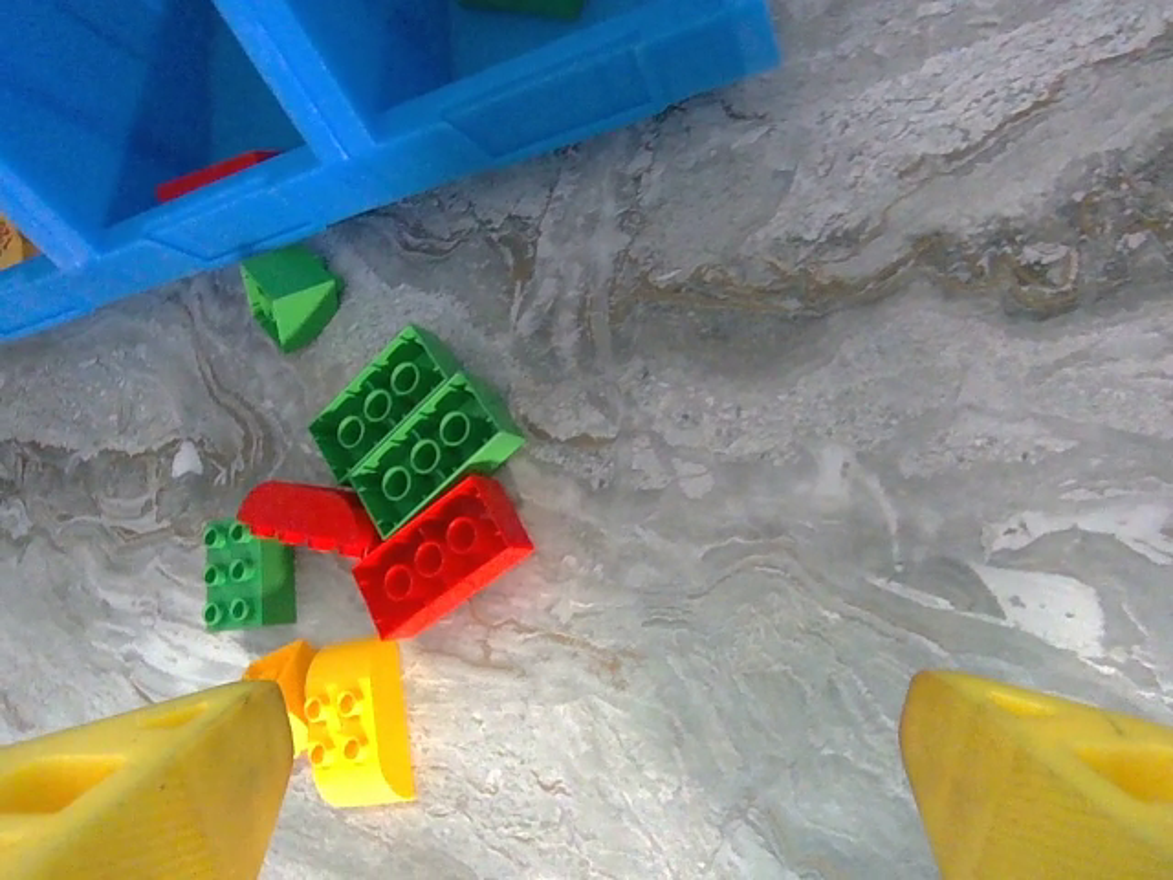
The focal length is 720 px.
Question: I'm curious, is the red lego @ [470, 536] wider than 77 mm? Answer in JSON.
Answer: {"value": false}

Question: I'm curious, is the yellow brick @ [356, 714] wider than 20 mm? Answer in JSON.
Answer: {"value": true}

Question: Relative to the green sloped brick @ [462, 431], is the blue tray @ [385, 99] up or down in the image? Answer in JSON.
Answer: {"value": "up"}

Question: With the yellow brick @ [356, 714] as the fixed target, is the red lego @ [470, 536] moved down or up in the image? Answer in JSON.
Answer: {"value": "down"}

